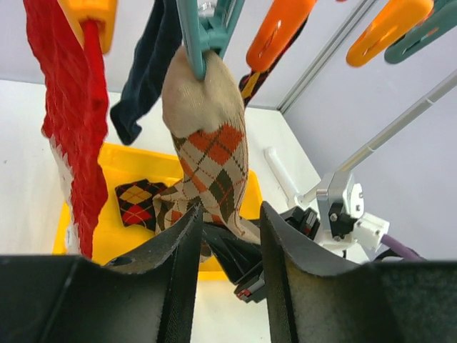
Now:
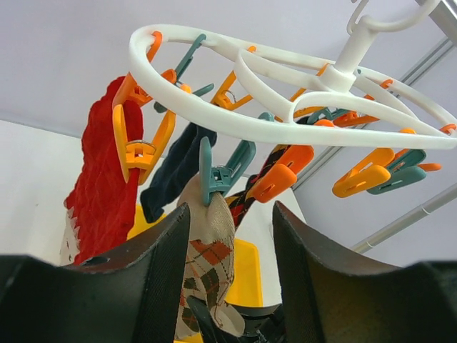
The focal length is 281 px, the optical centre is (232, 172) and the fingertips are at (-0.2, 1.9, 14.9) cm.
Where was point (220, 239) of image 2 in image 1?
[228, 121]
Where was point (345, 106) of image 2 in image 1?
out of view
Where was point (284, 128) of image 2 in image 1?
out of view
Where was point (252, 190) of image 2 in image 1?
[249, 51]
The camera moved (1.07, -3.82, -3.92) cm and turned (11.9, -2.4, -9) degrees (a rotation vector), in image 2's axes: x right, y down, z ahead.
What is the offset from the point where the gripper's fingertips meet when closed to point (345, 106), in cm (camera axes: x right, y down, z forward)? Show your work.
Same point in image 1: out of view, so can't triangulate
Depth: about 21.8 cm
Right of the camera = (x - centre x) * depth / focal length = (345 - 232) * 21.8 / 281 = 8.8 cm
Down from the camera = (y - centre y) * depth / focal length = (106 - 172) * 21.8 / 281 = -5.1 cm
Offset = (right, down, depth) - fingertips = (8.8, -5.1, 21.8) - (-0.2, 1.9, 14.9) = (9.0, -7.0, 6.9) cm
Between the fingers? no
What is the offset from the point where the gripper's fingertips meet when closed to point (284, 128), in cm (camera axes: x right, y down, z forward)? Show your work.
Same point in image 1: out of view, so can't triangulate
Depth: about 14.8 cm
Right of the camera = (x - centre x) * depth / focal length = (284 - 232) * 14.8 / 281 = 2.7 cm
Down from the camera = (y - centre y) * depth / focal length = (128 - 172) * 14.8 / 281 = -2.3 cm
Offset = (right, down, depth) - fingertips = (2.7, -2.3, 14.8) - (-0.2, 1.9, 14.9) = (2.9, -4.2, -0.1) cm
Between the fingers? no
